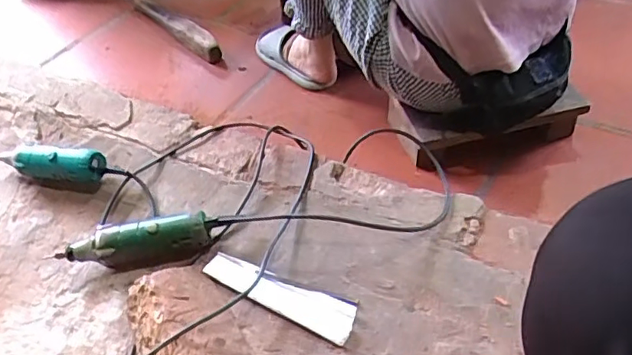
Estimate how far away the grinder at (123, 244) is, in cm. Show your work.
Edges: (51, 256), (210, 233)
Physical size ≈ 22.0 cm
Size in pixels = √((210 - 51)² + (256 - 233)²) = 161 px
Focal length ≈ 560 px
Depth = focal length · physical size / size in pixels = 560 · 22.0 / 161 = 76.5 cm
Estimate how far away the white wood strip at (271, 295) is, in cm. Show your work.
Edges: (212, 258), (352, 328)
Physical size ≈ 20.0 cm
Size in pixels = √((352 - 212)² + (328 - 258)²) = 157 px
Depth = focal length · physical size / size in pixels = 560 · 20.0 / 157 = 71.3 cm
